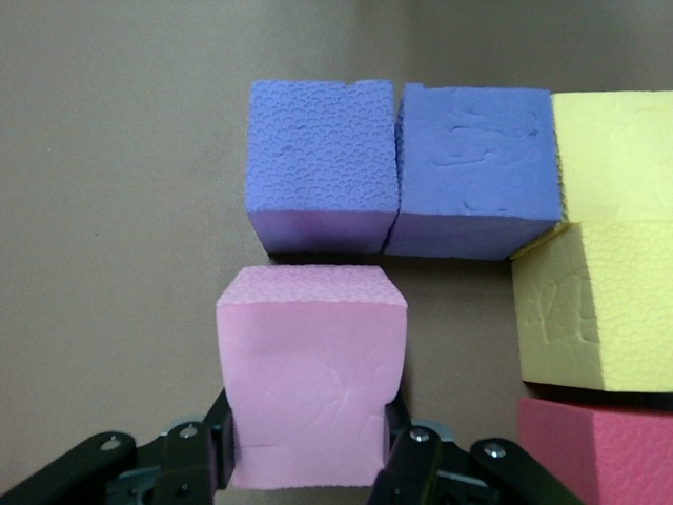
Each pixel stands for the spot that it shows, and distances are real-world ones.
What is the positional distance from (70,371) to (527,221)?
0.719 feet

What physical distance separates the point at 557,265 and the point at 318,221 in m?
0.10

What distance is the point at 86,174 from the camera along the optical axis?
224 millimetres

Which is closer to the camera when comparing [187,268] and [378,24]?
[187,268]

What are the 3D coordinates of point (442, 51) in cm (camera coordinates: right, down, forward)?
(6.2, -12.4, 24.4)

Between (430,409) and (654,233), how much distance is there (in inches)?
4.63

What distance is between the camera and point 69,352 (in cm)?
19.9

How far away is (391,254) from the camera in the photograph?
0.682 feet

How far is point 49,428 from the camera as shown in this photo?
7.50 inches

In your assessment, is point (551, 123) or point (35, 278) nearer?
point (551, 123)

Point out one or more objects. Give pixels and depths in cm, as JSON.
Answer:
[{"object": "crimson block", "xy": [599, 453], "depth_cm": 13.3}, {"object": "pink block", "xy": [311, 348], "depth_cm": 12.5}]

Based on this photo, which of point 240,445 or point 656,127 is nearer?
point 240,445

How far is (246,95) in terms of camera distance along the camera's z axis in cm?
23.7

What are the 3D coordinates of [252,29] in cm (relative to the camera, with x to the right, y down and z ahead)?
(-5.3, -13.9, 24.8)

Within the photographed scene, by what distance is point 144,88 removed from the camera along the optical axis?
238 millimetres

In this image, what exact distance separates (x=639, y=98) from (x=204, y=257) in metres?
0.21

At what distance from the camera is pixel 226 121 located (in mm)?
233

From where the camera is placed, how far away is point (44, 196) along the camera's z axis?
221 mm
